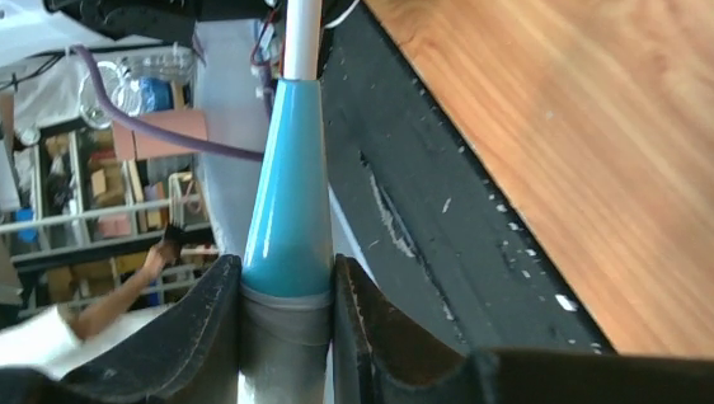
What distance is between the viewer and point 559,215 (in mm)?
194

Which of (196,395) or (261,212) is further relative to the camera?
(261,212)

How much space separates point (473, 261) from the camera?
23.9cm

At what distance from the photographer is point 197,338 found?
85 mm

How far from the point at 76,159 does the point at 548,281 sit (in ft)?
14.82

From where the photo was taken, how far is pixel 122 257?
4.27 metres

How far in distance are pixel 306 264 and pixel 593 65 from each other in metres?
0.11

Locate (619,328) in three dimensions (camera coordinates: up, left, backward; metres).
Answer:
(-0.039, -0.080, -0.179)

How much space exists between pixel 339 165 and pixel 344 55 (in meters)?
0.07

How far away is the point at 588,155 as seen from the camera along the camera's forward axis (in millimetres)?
178

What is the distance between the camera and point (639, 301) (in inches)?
6.74

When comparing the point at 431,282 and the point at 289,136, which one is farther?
the point at 431,282

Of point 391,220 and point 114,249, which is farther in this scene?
point 114,249

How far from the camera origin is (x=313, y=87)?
0.376 feet

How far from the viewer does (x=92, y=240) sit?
4178 millimetres

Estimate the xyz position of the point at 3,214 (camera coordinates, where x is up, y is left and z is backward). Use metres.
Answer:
(-0.018, 0.519, -0.737)

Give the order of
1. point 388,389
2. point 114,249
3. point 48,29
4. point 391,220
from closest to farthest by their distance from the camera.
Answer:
point 388,389 → point 391,220 → point 48,29 → point 114,249

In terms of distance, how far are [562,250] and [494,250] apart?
3.4 centimetres

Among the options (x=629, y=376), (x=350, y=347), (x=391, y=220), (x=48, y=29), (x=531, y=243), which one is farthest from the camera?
(x=48, y=29)

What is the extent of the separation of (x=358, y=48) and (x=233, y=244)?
47.8cm

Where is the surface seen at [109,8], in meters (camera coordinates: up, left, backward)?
(0.116, 0.148, -0.309)

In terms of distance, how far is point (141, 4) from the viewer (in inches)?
12.36

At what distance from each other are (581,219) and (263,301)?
0.378ft
